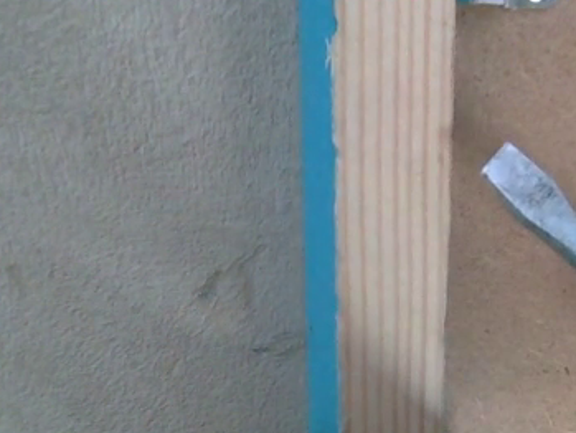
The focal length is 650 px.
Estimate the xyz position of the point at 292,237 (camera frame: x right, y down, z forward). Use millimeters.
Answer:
(1, 3, 95)

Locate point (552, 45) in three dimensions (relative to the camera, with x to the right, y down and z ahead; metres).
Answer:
(0.038, -0.025, 0.091)

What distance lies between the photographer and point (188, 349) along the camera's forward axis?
0.312 feet

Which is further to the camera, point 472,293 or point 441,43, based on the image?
point 472,293

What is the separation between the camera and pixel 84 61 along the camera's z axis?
8.7 cm

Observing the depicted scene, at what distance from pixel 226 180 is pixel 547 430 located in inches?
2.68

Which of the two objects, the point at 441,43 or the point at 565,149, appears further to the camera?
the point at 565,149

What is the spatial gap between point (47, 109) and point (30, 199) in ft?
0.04

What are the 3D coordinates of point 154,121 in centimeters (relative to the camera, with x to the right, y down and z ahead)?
(-1.7, -1.2, 8.9)

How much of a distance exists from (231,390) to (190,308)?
0.047 feet

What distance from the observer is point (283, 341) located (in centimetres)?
9.7

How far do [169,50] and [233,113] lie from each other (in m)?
0.01

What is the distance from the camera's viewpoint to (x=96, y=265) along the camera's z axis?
91mm

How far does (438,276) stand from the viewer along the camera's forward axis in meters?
0.08

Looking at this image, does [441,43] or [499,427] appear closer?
[441,43]

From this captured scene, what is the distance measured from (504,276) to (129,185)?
0.06 m

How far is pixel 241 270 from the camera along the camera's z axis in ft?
0.31

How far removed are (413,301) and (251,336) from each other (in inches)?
1.15

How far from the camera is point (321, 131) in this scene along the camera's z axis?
0.08 m

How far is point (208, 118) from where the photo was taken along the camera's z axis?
0.09 meters

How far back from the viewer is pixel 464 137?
0.302 ft
